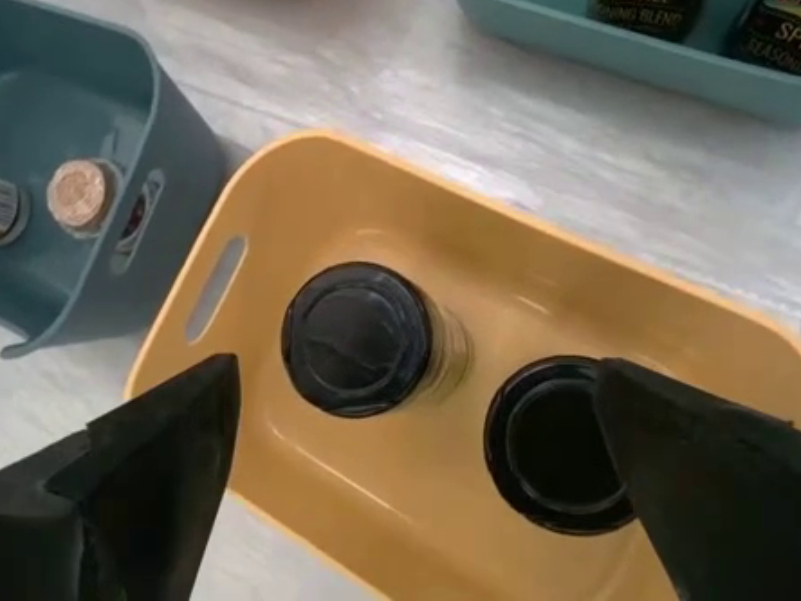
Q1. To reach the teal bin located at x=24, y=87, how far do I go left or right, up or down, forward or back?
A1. left 21.5 centimeters / up 4.0 centimeters / forward 27.1 centimeters

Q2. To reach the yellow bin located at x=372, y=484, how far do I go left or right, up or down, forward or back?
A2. left 0.7 centimeters / down 11.7 centimeters / forward 11.0 centimeters

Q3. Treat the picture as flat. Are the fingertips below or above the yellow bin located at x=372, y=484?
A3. above

